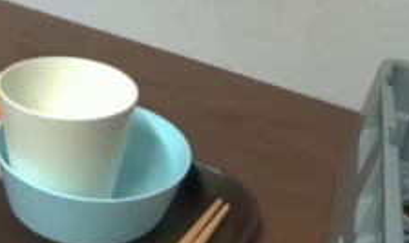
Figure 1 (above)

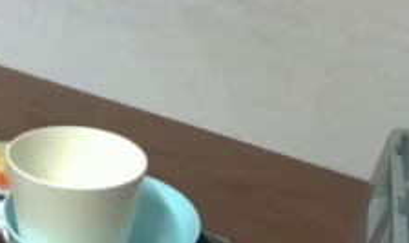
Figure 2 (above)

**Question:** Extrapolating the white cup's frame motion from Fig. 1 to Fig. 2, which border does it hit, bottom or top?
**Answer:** bottom

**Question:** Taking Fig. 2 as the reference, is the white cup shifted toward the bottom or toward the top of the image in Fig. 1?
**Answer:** toward the top

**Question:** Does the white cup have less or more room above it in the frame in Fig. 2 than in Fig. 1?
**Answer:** more

